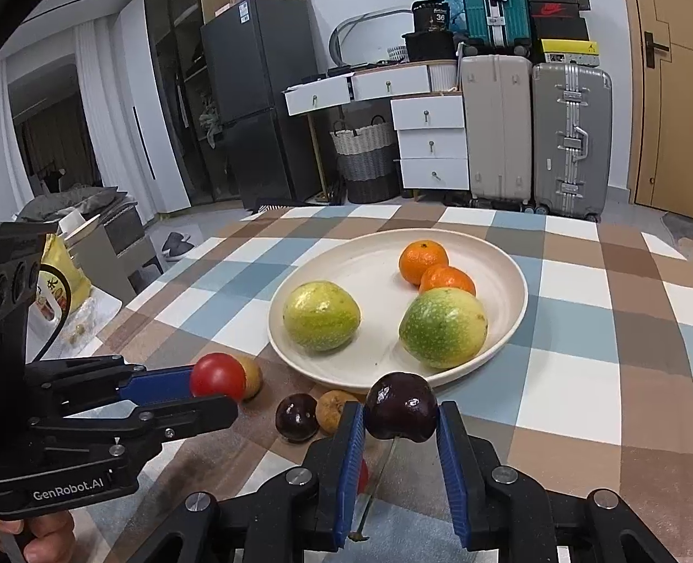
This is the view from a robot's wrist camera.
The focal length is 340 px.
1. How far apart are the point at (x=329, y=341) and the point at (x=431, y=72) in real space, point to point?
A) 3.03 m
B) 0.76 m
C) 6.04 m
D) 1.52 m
D) 1.52 m
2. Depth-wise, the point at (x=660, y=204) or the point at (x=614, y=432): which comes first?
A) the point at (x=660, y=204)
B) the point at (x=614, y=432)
B) the point at (x=614, y=432)
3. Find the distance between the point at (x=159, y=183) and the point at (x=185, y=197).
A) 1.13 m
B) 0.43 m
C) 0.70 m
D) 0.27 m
B) 0.43 m
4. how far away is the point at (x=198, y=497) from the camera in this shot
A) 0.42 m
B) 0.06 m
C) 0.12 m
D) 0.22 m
B) 0.06 m
